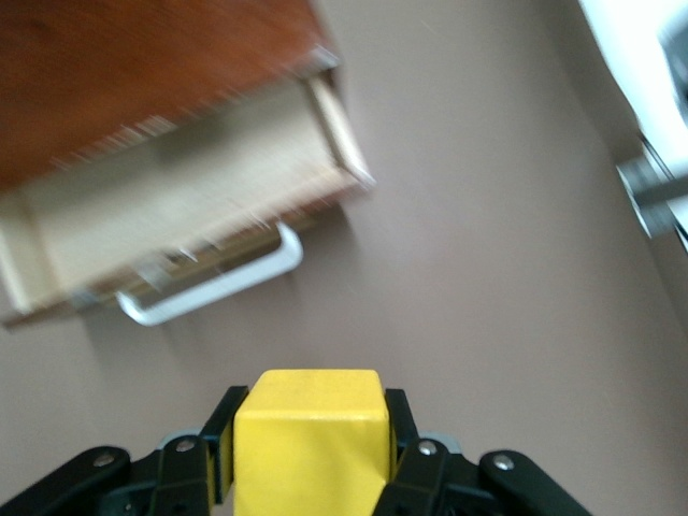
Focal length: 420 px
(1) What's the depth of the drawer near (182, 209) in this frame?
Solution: Its depth is about 404 millimetres.
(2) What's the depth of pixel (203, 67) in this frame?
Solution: Its depth is about 322 millimetres.
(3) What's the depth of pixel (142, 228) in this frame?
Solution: Its depth is about 404 millimetres.
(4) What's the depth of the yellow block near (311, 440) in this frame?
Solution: Its depth is about 134 millimetres.
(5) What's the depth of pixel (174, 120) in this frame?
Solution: Its depth is about 323 millimetres.
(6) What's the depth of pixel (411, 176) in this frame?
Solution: Its depth is about 529 millimetres.
